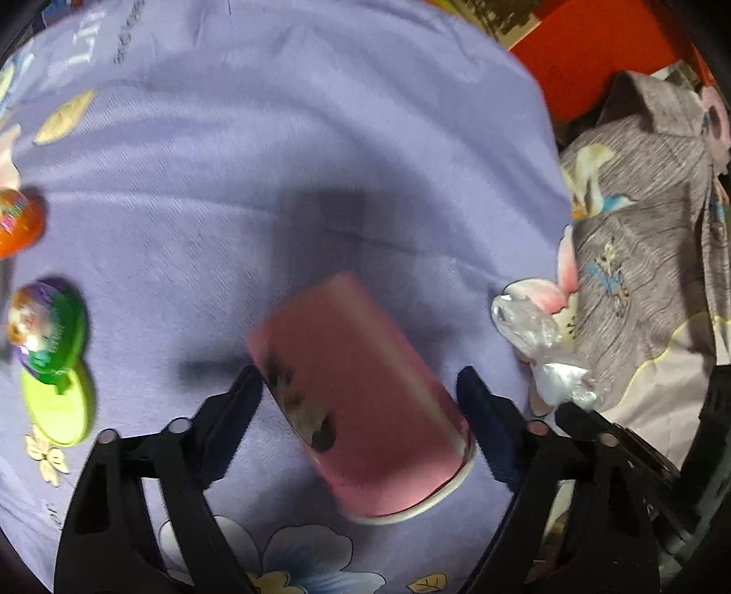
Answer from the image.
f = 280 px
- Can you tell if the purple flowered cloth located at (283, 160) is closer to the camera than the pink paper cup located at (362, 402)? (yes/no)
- No
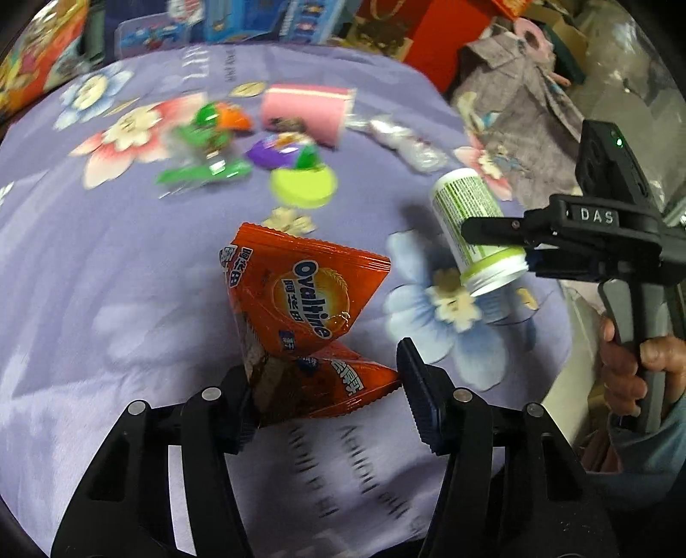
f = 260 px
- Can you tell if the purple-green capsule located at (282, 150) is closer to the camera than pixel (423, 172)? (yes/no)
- Yes
